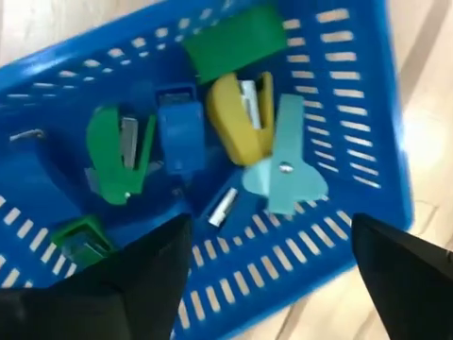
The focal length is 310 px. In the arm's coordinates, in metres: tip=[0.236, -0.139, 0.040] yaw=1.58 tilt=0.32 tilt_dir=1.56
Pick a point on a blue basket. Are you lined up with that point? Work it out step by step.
Blue basket: at (223, 186)
Spot straight below the gripper: (267, 216)
Gap right in the image ~ -0.008 m
Gap up in the image ~ -0.001 m
Image right, in the arm's axes = (cos(yaw), sin(yaw)) = (cos(1.58), sin(1.58)) = (-0.009, 1.000)
Image up, in the arm's axes = (-sin(yaw), cos(yaw)) = (-1.000, -0.009)
Move = gap right * image right + gap up * image up = -0.008 * (-0.009, 1.000) + (-0.001) * (-1.000, -0.009) = (0.001, -0.008) m
New position = tip + move = (0.236, -0.139) + (0.001, -0.008) = (0.237, -0.147) m
Length of the move = sqrt(0.001**2 + (-0.008)**2) = 0.008 m
Lined up (within 0.02 m)? 0.008 < 0.02, so yes
